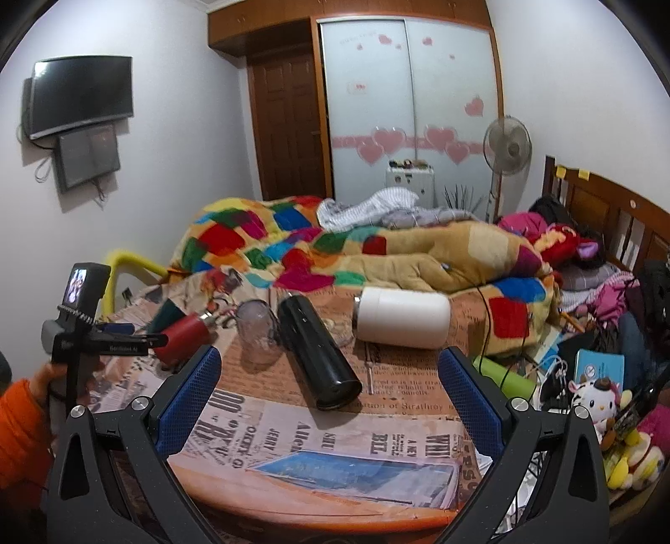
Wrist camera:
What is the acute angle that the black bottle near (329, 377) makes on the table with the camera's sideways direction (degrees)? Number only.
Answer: 64
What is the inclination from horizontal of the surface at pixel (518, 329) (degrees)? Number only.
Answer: 33
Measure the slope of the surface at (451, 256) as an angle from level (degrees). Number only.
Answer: 58
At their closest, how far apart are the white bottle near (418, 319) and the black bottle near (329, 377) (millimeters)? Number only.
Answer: 38
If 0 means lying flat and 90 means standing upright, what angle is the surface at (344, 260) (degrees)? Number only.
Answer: 6
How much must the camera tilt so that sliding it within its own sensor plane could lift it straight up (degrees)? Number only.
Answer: 32
